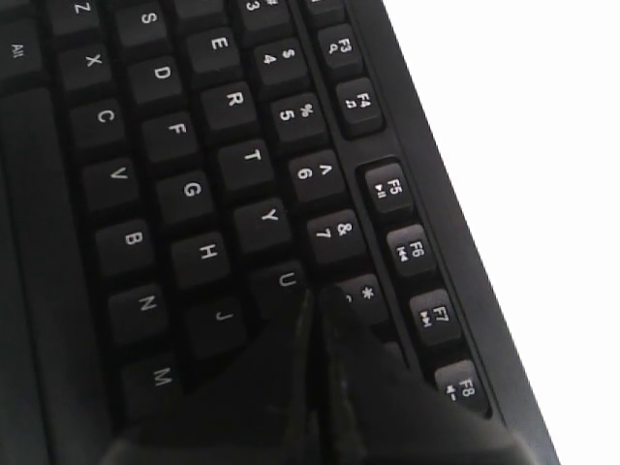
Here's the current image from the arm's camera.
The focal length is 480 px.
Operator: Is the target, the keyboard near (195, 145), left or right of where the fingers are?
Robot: Left, judging by the image.
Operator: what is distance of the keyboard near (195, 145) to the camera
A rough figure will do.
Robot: Estimated at 6 in.
